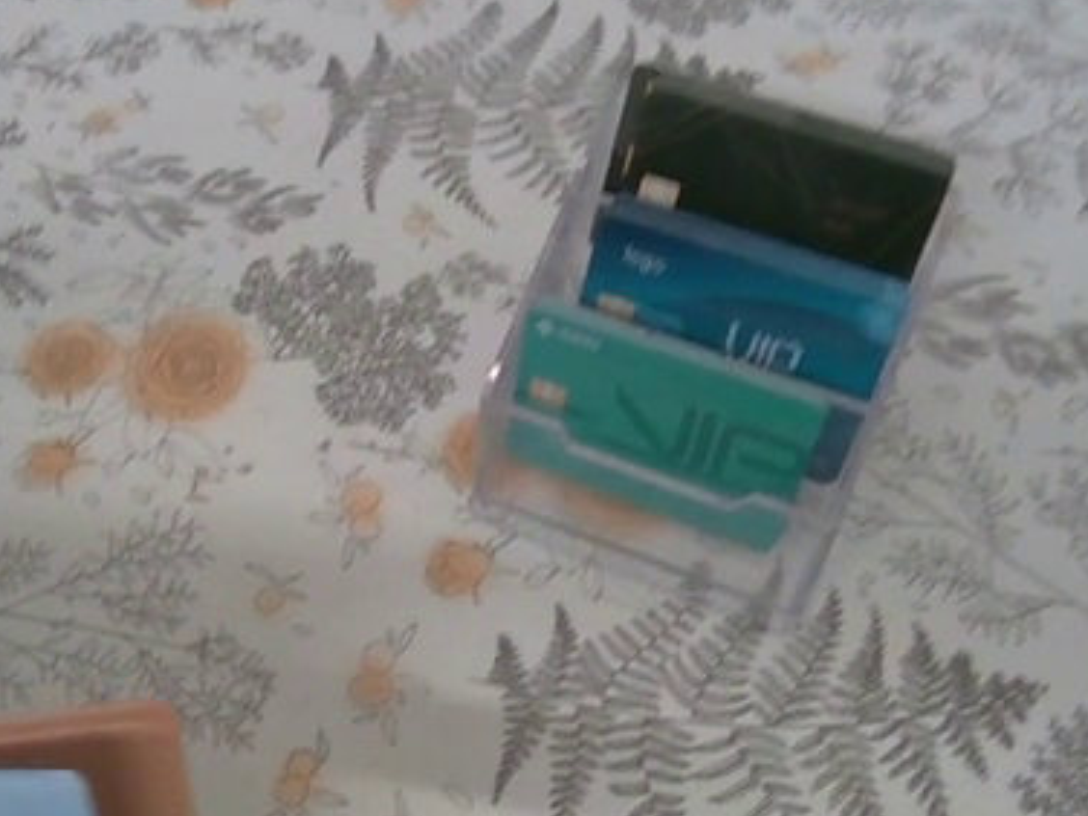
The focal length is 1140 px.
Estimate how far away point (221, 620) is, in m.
0.347
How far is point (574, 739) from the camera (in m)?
0.328
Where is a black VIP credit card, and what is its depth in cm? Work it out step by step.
Position in the image: (765, 169)
Edges: (620, 125), (936, 220)
Span in pixels = √((936 − 620)² + (220 − 125)²) = 330 px
Actual span ≈ 9.1 cm
Depth = focal length × actual span ÷ span in pixels = 1140 × 9.1 ÷ 330 = 31.4 cm
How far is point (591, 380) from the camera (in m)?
0.321
